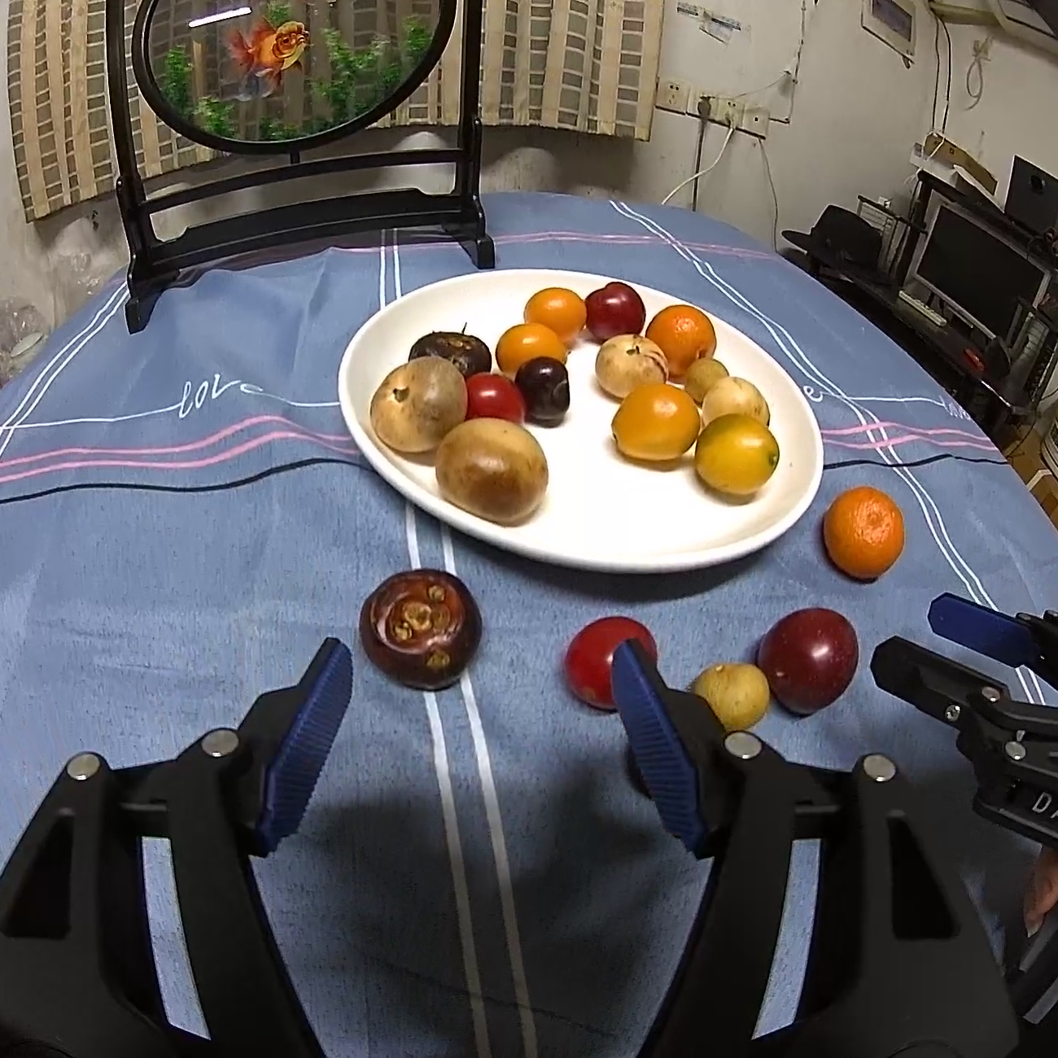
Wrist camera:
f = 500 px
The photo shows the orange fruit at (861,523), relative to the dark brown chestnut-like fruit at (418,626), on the right.
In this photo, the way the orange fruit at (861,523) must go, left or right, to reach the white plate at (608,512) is left.
